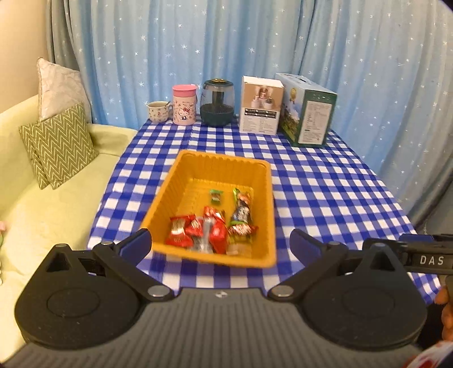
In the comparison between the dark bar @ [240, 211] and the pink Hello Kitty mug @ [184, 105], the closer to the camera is the dark bar.
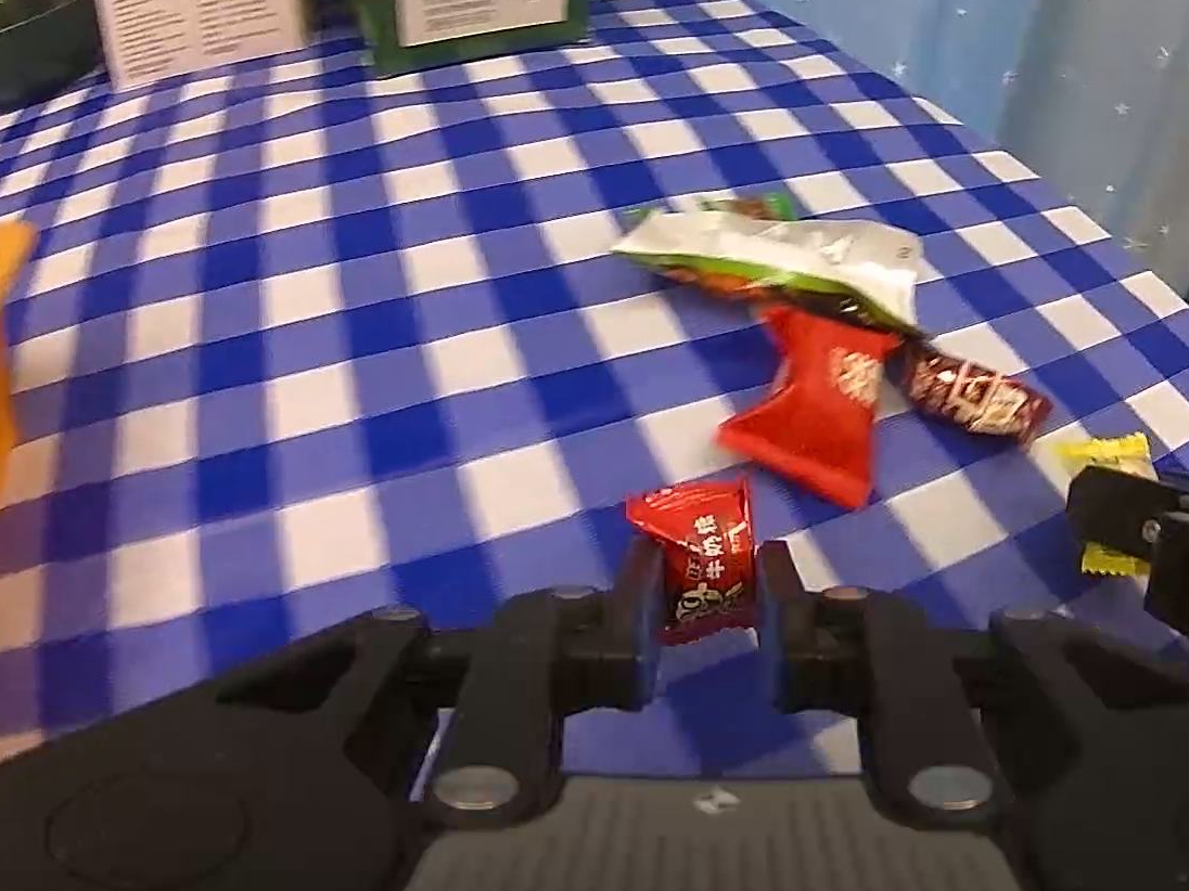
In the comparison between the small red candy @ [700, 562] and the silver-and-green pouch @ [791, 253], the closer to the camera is the small red candy.
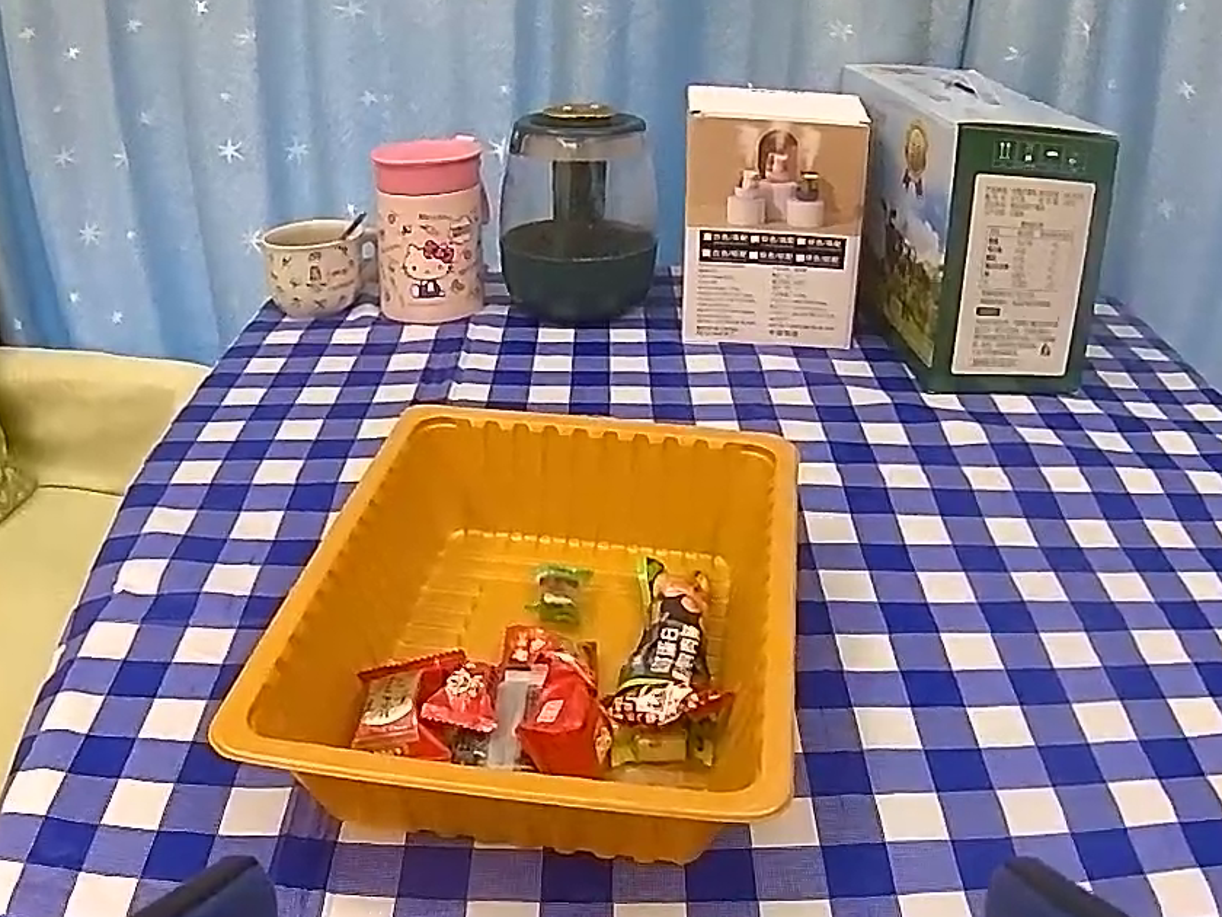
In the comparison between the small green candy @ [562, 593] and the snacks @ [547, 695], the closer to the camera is the snacks.
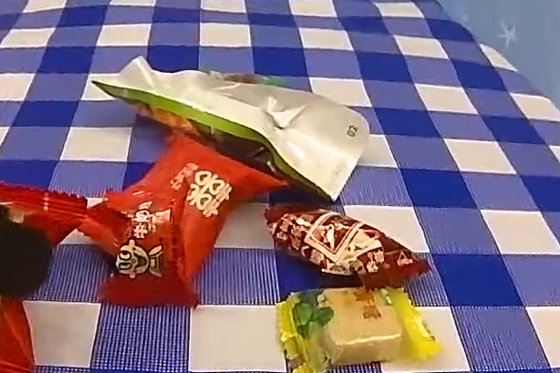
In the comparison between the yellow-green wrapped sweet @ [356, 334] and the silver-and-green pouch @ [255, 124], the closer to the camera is the yellow-green wrapped sweet.
